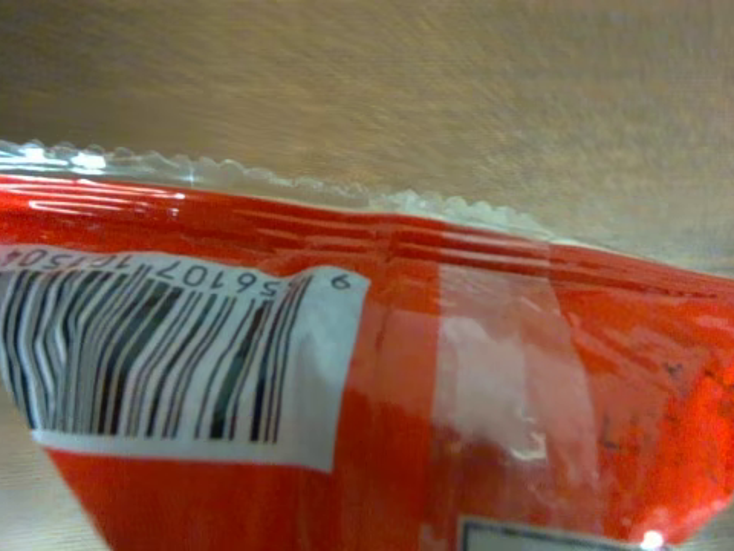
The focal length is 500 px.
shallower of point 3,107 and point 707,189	Point 3,107
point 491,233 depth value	0.21 meters
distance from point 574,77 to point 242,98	0.13 meters
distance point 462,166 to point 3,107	0.17 meters
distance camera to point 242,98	0.19 meters
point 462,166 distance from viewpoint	0.20 meters
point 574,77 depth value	0.20 meters
